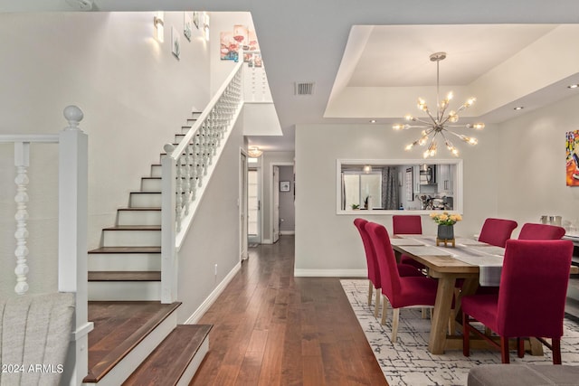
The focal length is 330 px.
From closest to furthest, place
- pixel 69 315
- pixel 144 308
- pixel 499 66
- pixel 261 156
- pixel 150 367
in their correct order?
pixel 69 315 < pixel 150 367 < pixel 144 308 < pixel 499 66 < pixel 261 156

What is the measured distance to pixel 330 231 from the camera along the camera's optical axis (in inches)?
217

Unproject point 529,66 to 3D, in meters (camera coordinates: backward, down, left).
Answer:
(-3.84, -1.46, -2.78)

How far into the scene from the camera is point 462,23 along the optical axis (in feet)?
7.61

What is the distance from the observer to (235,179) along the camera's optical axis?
5.61 m

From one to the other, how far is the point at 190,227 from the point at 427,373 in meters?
2.33

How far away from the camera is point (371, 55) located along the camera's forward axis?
156 inches

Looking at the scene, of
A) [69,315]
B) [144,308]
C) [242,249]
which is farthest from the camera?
[242,249]

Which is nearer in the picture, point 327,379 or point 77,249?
point 77,249

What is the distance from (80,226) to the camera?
1499mm

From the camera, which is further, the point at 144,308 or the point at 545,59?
the point at 545,59

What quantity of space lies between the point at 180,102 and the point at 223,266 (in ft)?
8.77

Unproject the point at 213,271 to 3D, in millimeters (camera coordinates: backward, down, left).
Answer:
(-4137, 979, 939)

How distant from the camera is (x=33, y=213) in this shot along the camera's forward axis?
2.30 m

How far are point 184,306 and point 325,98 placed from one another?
2.79m

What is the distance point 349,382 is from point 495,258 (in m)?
1.63

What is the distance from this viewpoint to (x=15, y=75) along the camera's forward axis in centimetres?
221

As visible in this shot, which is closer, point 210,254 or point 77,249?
point 77,249

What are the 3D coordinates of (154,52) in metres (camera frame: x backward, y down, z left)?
(-4.39, -1.85, 1.79)

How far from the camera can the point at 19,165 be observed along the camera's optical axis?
4.96ft

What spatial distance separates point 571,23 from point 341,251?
13.1 feet

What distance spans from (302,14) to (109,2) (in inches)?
47.2

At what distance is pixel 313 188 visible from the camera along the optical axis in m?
5.53
